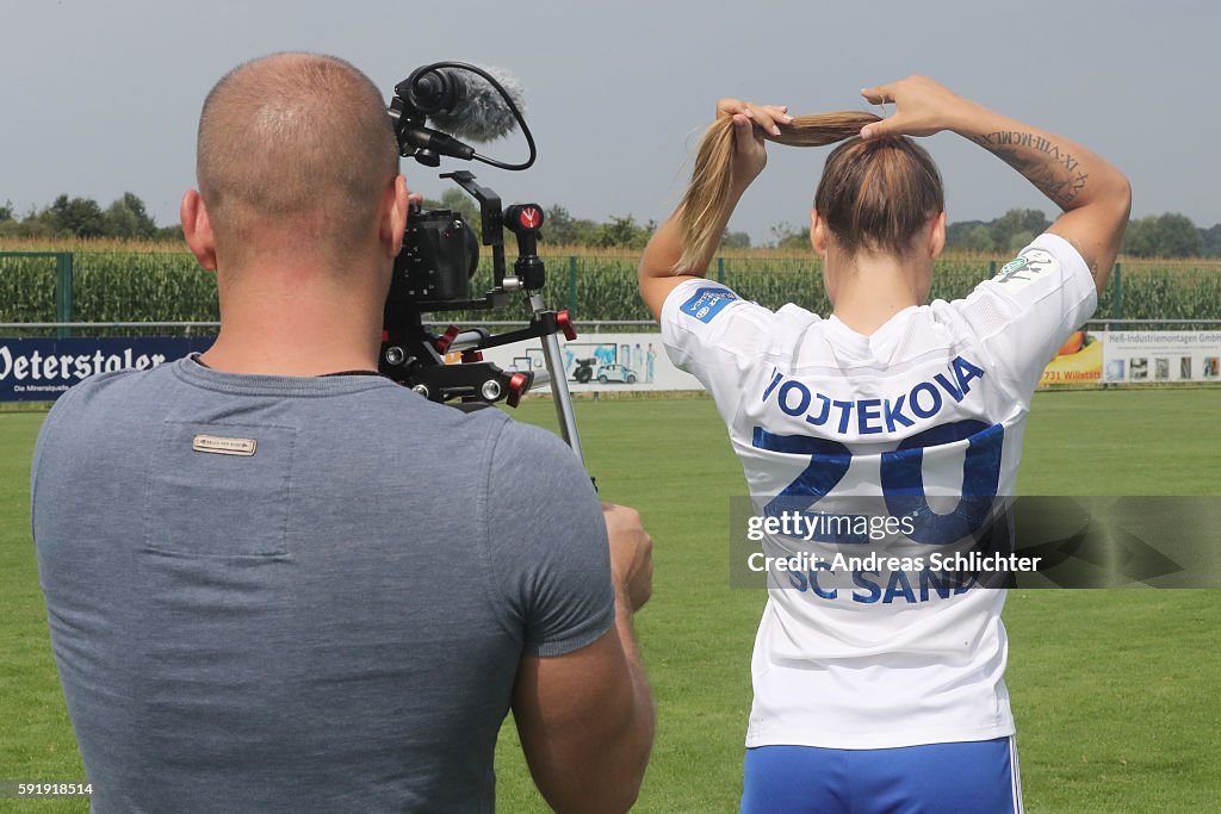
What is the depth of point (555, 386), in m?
2.96
